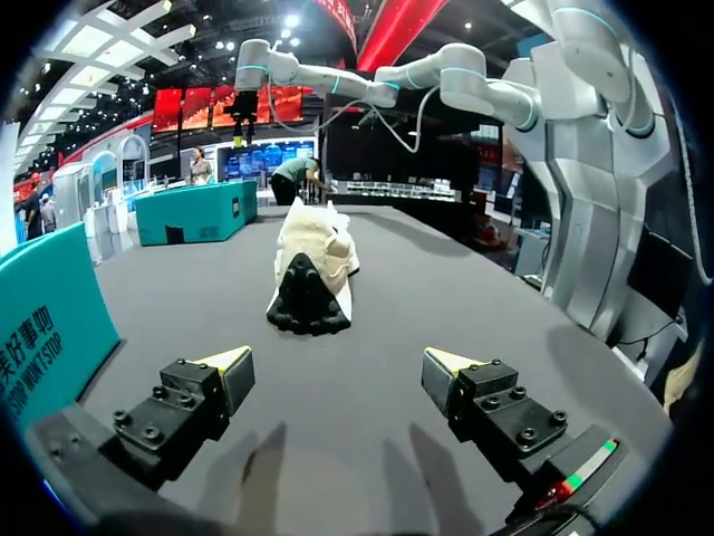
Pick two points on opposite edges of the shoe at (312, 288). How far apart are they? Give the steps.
Physical span ≈ 12.3 cm
Edge pixels: (306, 333), (325, 209)
Span in pixels = √((325 − 306)² + (333 − 209)²) = 125 px
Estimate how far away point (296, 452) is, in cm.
11.2
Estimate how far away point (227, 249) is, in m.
0.473
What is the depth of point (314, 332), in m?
0.229
